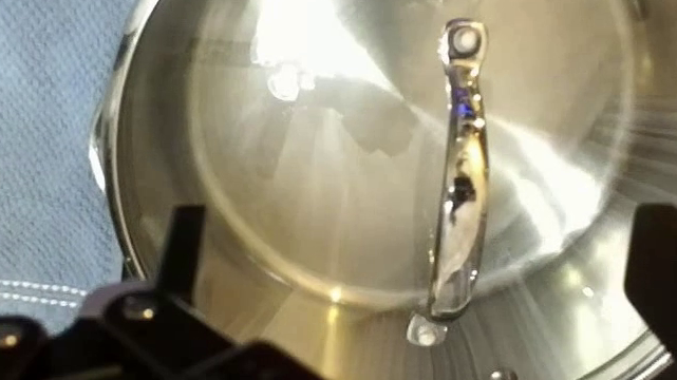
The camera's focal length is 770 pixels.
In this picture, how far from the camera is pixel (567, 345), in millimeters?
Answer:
375 millimeters
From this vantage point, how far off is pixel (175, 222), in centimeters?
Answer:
14.2 centimeters
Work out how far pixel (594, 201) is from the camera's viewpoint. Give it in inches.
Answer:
16.1 inches
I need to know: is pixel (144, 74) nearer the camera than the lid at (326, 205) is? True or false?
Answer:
true
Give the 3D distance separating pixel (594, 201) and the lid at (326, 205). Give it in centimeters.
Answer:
13.7 centimeters
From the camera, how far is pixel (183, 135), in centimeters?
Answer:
39.3 centimeters
